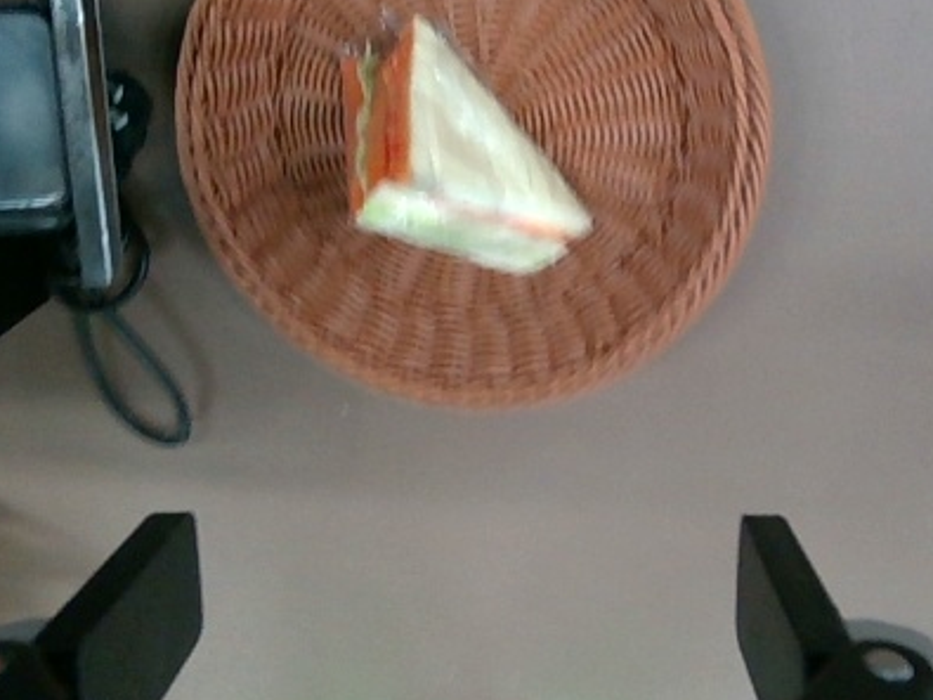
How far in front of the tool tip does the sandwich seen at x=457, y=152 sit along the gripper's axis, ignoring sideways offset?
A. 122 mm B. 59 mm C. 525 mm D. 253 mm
D
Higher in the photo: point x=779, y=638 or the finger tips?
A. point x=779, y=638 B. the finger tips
B
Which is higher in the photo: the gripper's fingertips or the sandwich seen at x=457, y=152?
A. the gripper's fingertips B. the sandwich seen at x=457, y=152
B
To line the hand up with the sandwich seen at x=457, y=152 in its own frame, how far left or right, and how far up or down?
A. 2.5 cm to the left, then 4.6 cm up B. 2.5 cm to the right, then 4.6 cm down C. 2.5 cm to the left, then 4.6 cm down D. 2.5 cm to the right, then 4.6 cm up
A
